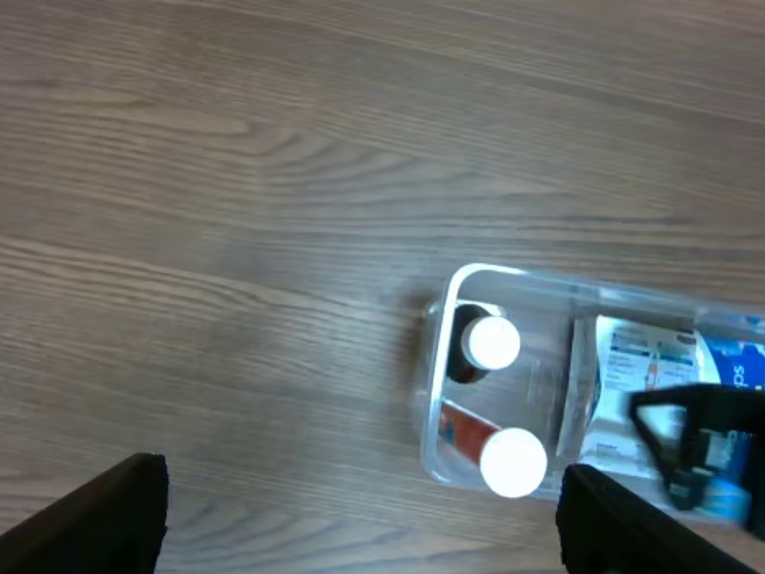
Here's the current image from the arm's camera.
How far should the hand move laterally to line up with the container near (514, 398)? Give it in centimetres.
Right by 11.8 cm
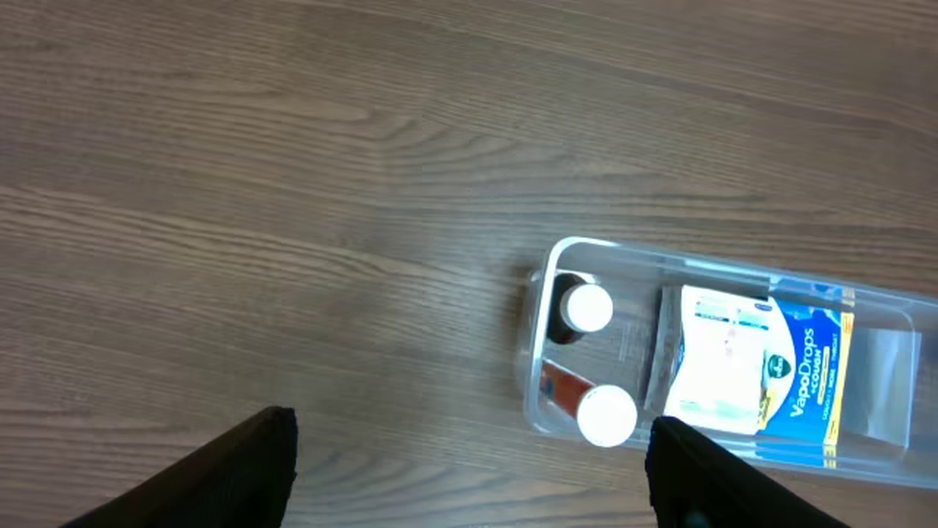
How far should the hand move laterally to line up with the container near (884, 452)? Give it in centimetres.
Right by 32.6 cm
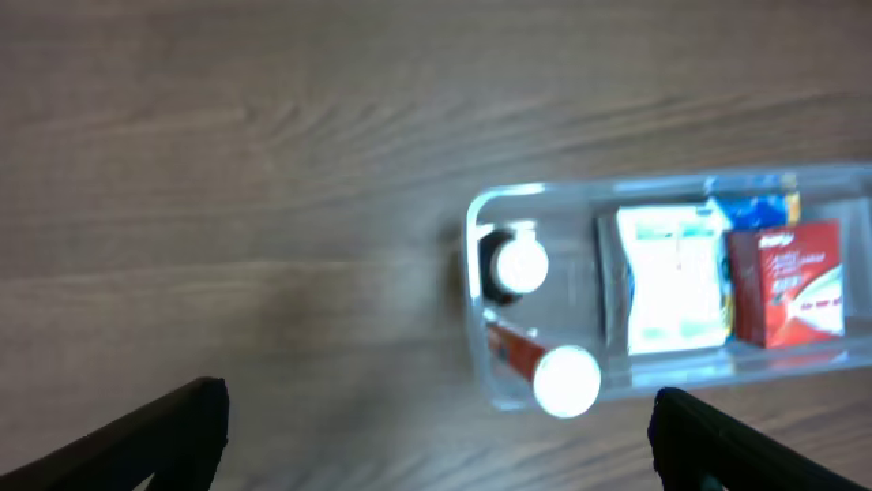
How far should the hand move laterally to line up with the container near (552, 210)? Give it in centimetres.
Right by 9.5 cm
